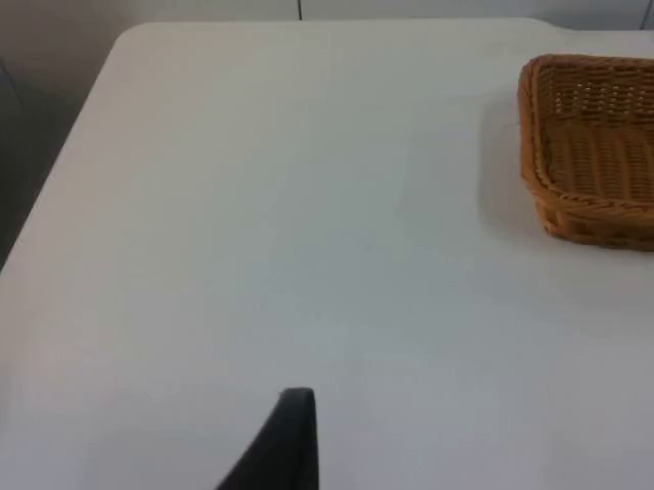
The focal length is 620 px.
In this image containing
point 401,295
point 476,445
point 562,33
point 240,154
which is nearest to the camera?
point 476,445

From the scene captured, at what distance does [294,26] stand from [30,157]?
44.9cm

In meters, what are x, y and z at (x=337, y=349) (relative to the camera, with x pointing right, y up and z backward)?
(0.005, -0.068, -0.458)

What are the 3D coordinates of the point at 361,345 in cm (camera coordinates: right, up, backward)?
(2.2, -6.6, -46.0)

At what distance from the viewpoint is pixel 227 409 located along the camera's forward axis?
42.9 centimetres

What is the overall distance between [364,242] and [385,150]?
12.1 cm

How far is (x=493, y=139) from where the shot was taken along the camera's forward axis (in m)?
0.609

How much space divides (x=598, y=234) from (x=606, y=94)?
170 millimetres

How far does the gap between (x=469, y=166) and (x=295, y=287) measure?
210 mm

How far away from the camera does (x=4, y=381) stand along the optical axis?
448 millimetres

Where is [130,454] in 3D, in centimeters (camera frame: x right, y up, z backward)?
(-13.0, -12.9, -41.0)

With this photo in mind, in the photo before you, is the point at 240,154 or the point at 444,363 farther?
the point at 240,154

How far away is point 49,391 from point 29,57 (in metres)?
0.555

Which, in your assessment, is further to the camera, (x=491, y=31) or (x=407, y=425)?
(x=491, y=31)

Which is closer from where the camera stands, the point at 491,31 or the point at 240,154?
the point at 240,154

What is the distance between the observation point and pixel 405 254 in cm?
51.6

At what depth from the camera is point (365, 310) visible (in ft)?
1.576

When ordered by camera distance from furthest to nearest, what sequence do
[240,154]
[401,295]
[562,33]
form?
[562,33]
[240,154]
[401,295]

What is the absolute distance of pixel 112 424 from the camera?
0.424 metres

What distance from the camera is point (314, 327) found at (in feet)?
1.547

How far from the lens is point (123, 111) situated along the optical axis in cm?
65.3

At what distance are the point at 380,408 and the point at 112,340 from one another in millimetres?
204

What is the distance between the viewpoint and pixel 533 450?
15.97 inches
